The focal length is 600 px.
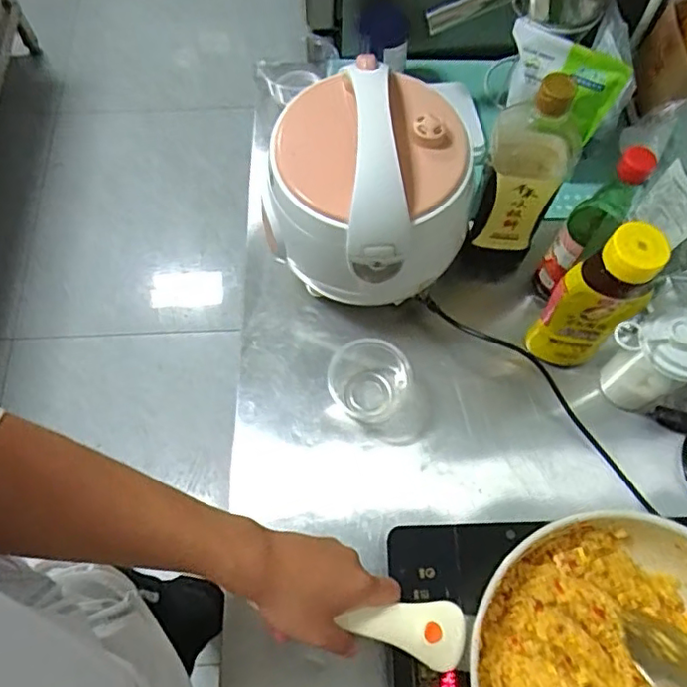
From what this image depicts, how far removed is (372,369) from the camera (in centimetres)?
71.7

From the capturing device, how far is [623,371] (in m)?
0.67

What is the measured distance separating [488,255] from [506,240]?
59 millimetres

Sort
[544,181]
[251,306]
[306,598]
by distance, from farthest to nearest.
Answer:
[251,306], [544,181], [306,598]

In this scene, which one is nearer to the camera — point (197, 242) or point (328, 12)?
point (328, 12)

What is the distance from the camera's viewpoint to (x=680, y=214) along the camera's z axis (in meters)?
0.67

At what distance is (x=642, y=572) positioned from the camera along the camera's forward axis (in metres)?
0.56

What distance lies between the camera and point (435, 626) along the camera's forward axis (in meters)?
0.48

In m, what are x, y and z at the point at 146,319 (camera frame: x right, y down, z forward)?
(-0.547, -0.068, 1.656)

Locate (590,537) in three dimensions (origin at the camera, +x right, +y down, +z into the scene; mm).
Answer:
(225, 177, 545)

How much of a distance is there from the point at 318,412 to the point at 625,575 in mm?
358

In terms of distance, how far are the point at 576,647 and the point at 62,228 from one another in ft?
5.95

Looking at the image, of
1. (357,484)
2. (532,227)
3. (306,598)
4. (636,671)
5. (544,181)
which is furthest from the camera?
(357,484)

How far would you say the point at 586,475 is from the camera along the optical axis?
2.664 feet

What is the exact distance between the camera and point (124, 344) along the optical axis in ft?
5.35

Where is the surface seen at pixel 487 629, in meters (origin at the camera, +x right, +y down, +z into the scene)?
(0.126, 0.251, 0.522)

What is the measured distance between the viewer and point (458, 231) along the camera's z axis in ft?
2.07

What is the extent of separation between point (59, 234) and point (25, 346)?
39.7 cm

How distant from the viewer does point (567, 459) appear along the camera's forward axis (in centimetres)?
81.8

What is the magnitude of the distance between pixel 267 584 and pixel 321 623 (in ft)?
0.19

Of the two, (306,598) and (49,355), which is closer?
(306,598)

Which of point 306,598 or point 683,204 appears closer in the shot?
point 306,598

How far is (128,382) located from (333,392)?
1.03 meters
